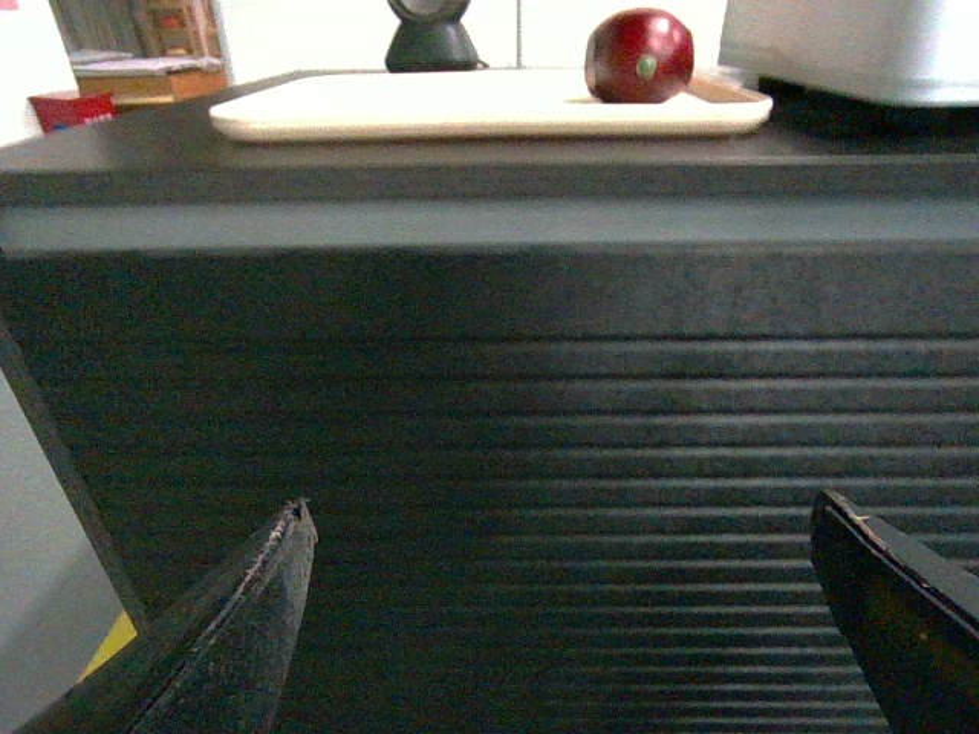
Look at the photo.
Prompt: In the approach direction, what's the distance between the fingertips and the dark red mango located at (x=641, y=57)? Tell me briefly.
Response: 11.9 in from the fingertips.

Prompt: which direction should the robot hand go, and how much, to face the dark red mango located at (x=641, y=57) straight on
Tell me briefly.
Response: The move is 2.7 in to the right and 2.1 in up.

Prompt: how far r the fingers from the checkout located at (x=491, y=399)
Tell me briefly.
Response: About 8.8 in.

